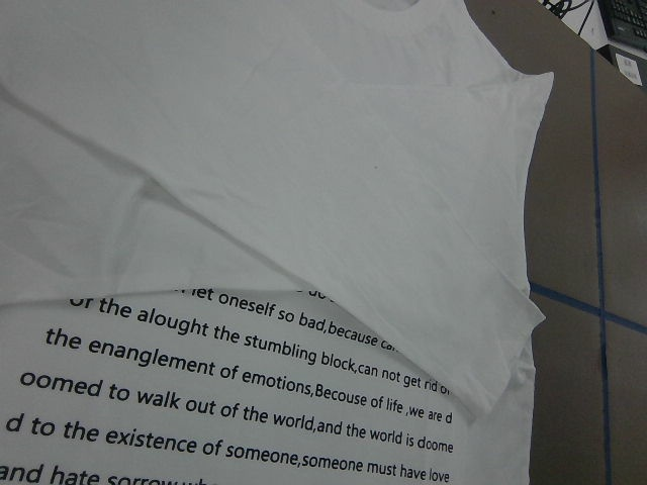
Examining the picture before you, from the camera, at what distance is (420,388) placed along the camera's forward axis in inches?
15.22

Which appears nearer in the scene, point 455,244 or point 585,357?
point 455,244

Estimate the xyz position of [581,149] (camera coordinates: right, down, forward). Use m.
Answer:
(0.337, -0.126, 0.613)

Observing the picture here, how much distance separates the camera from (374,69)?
0.43m

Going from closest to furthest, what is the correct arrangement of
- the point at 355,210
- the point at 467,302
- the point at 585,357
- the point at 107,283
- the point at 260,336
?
1. the point at 107,283
2. the point at 260,336
3. the point at 355,210
4. the point at 467,302
5. the point at 585,357

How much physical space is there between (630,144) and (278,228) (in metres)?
0.62

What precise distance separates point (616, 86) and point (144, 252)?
0.74 meters

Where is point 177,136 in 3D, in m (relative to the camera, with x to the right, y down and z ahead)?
(-0.098, -0.072, 0.313)

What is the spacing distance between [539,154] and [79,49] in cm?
48.4

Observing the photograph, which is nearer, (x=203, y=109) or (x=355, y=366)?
(x=203, y=109)

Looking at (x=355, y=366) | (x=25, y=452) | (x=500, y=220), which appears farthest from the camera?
(x=500, y=220)

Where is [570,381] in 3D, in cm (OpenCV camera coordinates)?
(26.4, 14.6, 50.3)

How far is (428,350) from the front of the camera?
39.3 cm

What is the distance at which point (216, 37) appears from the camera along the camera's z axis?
347 millimetres

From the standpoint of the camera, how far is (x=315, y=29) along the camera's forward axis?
401 millimetres

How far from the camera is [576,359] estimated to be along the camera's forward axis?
1.694 feet

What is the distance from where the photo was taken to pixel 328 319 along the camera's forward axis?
0.35 metres

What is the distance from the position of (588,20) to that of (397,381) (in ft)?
3.01

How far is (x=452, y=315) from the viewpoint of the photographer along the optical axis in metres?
0.41

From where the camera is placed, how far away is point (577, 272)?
1.802 feet

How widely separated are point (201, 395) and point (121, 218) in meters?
0.12

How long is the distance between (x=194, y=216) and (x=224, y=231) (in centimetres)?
2.2

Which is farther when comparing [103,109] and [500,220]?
[500,220]
